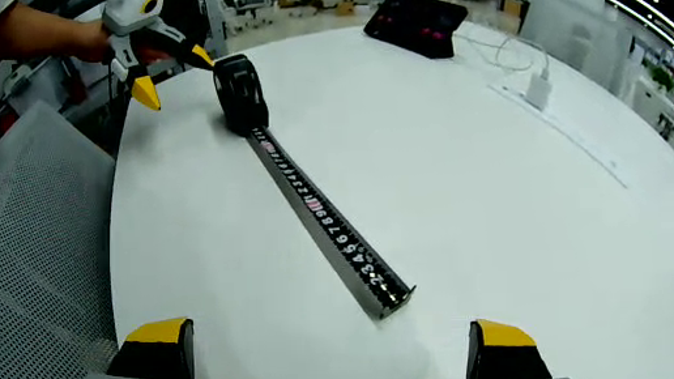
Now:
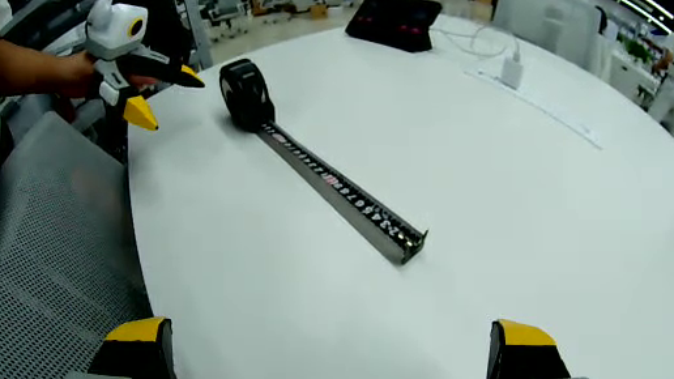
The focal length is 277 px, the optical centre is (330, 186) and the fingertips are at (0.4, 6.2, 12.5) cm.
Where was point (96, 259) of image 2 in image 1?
[74, 258]
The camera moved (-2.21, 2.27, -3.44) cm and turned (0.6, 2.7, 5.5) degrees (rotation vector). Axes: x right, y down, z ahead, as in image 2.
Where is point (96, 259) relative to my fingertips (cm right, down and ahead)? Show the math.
In image 1: (74, 258)
Lens distortion: too large to triangulate
Depth by eye ~ 18.9 cm
Right of the camera ~ -22.5 cm
Down from the camera ~ 7.1 cm
Offset = (right, down, depth) - fingertips = (-22.5, 7.1, 18.9) - (0.4, 6.2, 12.5) = (-22.9, 0.9, 6.4) cm
Would the fingertips close on that exact spot? no
